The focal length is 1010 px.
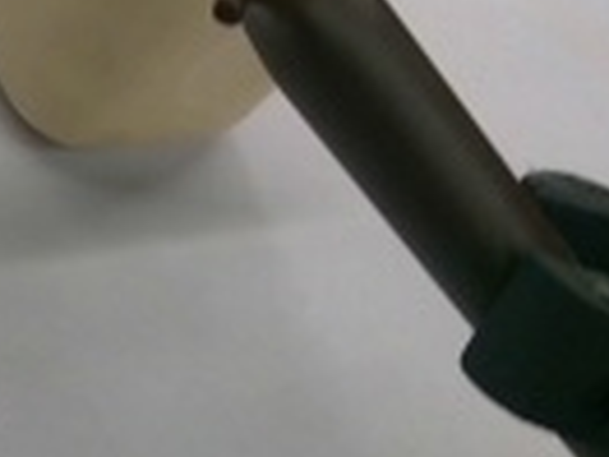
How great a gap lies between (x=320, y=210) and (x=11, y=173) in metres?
0.10

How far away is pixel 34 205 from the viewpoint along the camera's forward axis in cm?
24.9

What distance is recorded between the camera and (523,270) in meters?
0.14

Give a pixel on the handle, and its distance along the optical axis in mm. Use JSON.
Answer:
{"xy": [389, 122], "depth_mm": 134}

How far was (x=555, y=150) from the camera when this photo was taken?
431mm

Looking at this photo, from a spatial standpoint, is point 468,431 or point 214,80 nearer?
point 214,80

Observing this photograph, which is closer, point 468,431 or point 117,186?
point 117,186

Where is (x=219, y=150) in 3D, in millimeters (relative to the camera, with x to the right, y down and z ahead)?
(-26, -24, 302)

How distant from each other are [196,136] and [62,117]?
56 millimetres

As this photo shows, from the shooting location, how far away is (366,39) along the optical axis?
0.13 meters

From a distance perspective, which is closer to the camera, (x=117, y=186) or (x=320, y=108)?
(x=320, y=108)

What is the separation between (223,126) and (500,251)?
6.40 inches

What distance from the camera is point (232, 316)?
0.27m

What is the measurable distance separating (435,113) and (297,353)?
150mm

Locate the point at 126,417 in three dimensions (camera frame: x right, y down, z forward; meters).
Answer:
(-0.042, 0.044, 0.231)

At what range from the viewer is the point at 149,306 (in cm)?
25.4

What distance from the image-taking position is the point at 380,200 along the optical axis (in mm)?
141

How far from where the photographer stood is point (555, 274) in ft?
0.46
